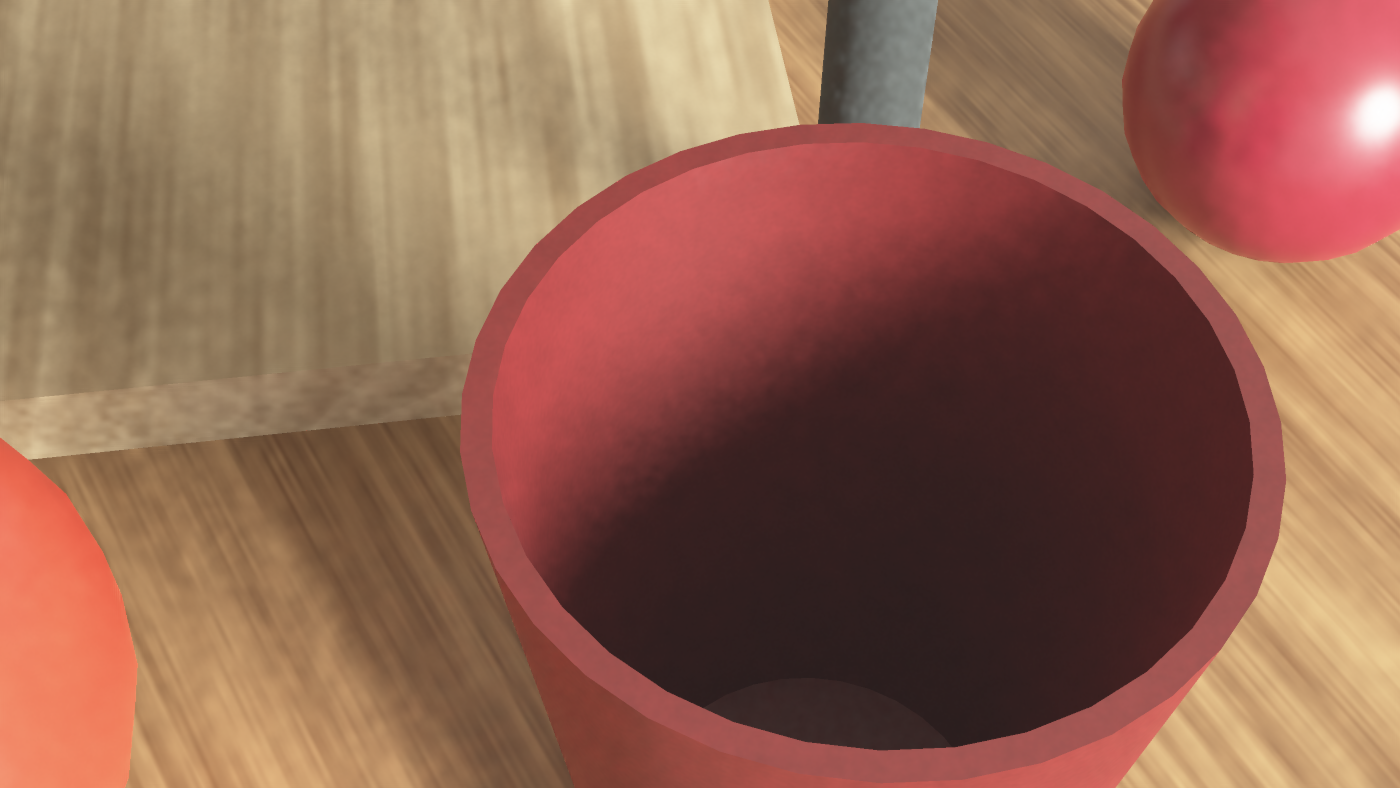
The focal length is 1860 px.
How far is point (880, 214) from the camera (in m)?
0.207
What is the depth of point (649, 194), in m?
0.196
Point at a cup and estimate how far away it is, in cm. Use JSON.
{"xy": [866, 469], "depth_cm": 23.7}
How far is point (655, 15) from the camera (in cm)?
34.1
